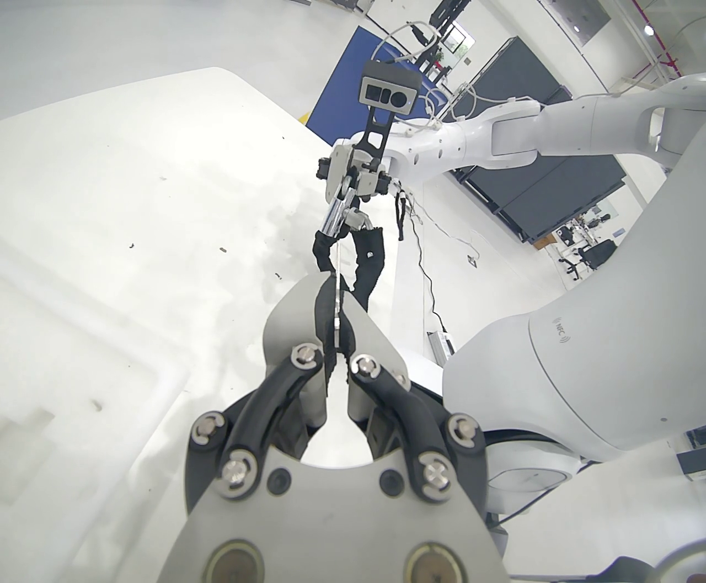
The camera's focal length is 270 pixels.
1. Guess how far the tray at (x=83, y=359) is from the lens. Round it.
7 in
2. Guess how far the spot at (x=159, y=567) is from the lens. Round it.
7 in
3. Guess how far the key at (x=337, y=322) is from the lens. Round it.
4 in
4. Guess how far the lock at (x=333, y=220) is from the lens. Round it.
10 in
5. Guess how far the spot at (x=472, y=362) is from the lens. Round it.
17 in
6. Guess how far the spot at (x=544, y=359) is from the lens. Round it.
13 in
